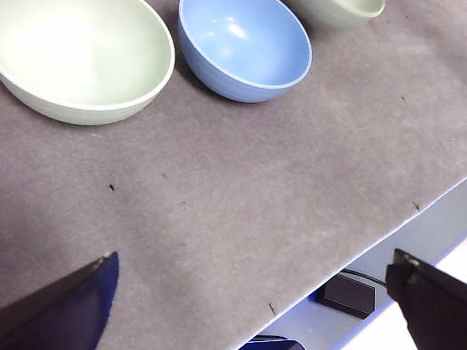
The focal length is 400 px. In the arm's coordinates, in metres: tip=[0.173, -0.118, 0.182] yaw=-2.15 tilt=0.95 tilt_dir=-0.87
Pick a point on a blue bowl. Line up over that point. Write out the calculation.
Blue bowl: at (245, 45)
Going straight down, the gripper lands at: (158, 347)
Offset right in the picture ≈ 0.055 m
Offset up in the picture ≈ 0.311 m
Picture right, in the arm's axes = (cos(yaw), sin(yaw)) = (cos(-2.15), sin(-2.15)) = (-0.547, -0.837)
Picture up, in the arm's axes = (-sin(yaw), cos(yaw)) = (0.837, -0.547)
Move = offset right × picture right + offset up × picture up = 0.055 × (-0.547, -0.837) + 0.311 × (0.837, -0.547) = (0.230, -0.216) m
Goal = tip + move = (0.173, -0.118) + (0.230, -0.216) = (0.403, -0.334) m
Distance to move = √(0.230² + (-0.216)²) = 0.316 m
Lined up before moving (within 0.02 m)? 0.316 ≥ 0.02, so no
